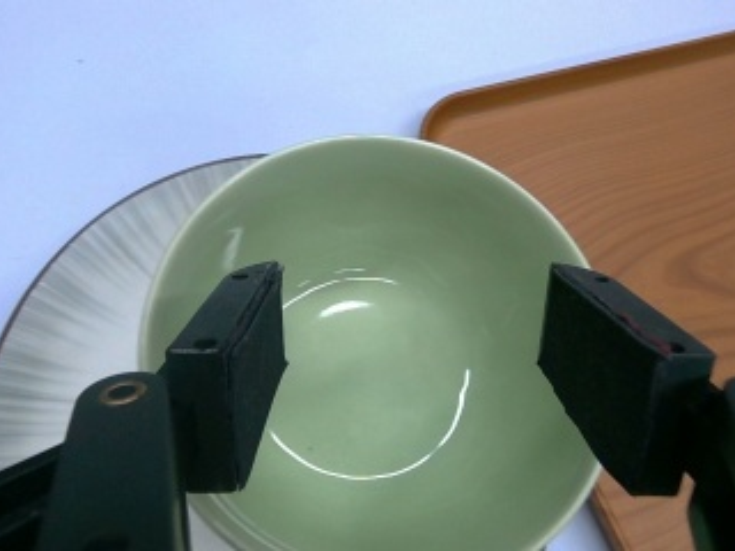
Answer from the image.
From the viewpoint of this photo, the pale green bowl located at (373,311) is 7.6 inches away.
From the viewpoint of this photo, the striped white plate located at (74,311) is 6.6 inches away.
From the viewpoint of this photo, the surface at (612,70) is 10.7 inches away.
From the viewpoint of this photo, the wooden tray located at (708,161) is 10.2 inches away.
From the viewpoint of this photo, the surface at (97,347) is 6.8 inches away.
